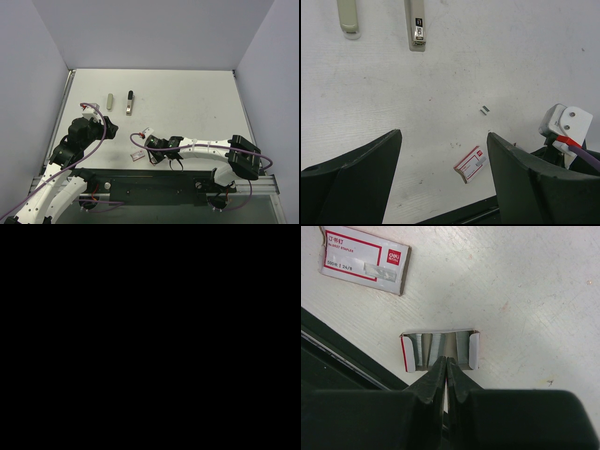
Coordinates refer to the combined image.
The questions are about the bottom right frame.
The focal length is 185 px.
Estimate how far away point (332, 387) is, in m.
0.195
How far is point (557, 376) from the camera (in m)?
0.196
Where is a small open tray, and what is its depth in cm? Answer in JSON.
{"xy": [439, 348], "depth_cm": 17.5}
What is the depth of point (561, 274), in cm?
15.9
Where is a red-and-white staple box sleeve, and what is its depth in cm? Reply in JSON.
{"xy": [364, 258], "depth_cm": 14.0}
